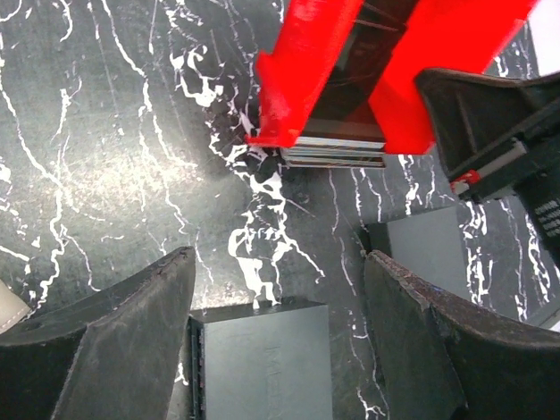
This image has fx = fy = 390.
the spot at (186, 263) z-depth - 14 centimetres.
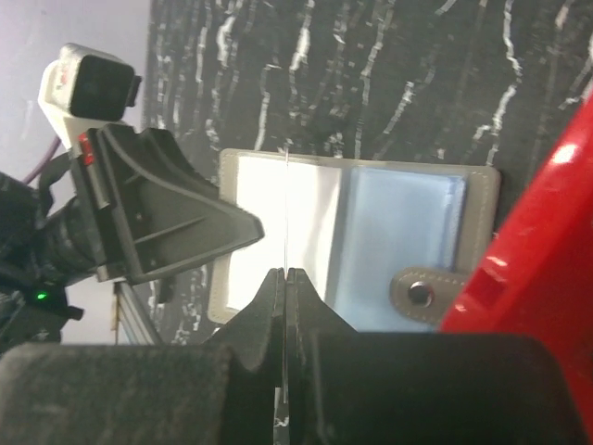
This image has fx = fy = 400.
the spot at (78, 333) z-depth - 70 centimetres.
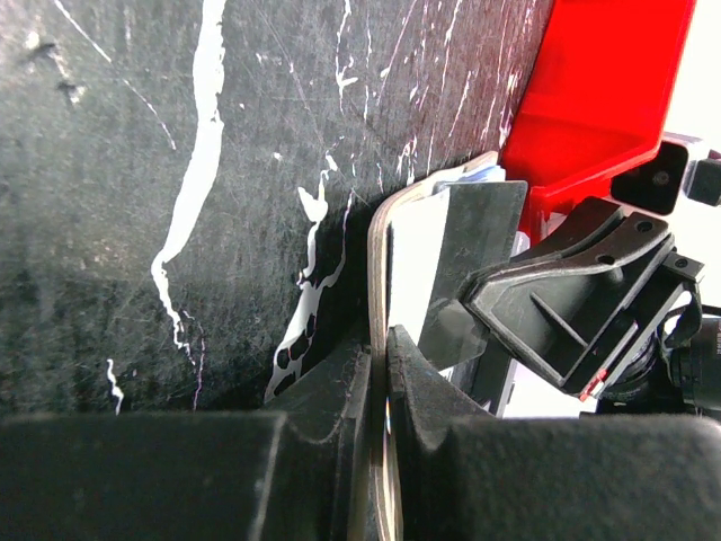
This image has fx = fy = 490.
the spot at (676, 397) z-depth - 30 centimetres.
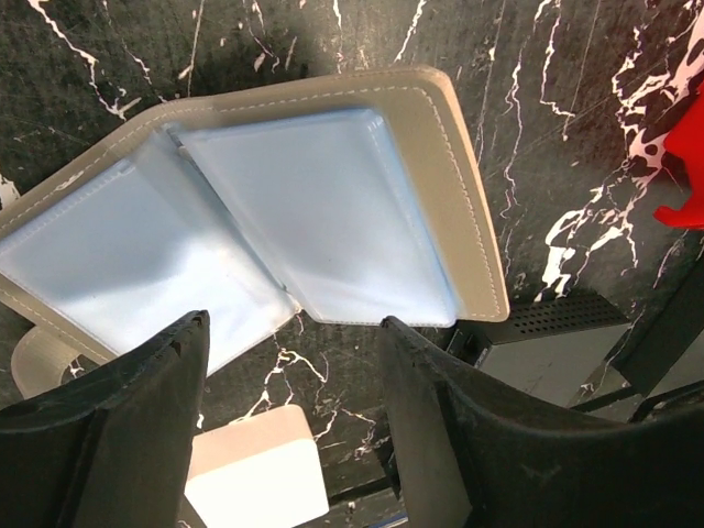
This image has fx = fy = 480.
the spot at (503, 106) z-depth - 18 centimetres.
